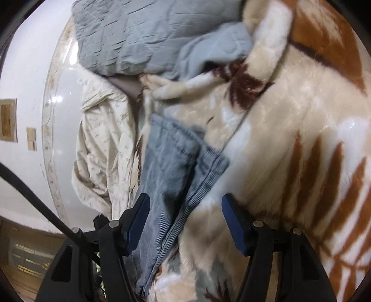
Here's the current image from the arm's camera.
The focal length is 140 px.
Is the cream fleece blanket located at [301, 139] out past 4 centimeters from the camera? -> yes
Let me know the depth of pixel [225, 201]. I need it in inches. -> Looks like 4.1 inches.
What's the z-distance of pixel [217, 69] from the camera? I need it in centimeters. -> 13.3 centimeters or so.
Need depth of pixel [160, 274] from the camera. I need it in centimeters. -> I'd say 20.3 centimeters.
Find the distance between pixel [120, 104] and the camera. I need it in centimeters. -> Around 38.7 centimeters.
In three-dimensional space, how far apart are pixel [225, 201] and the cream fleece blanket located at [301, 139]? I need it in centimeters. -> 7.4 centimeters
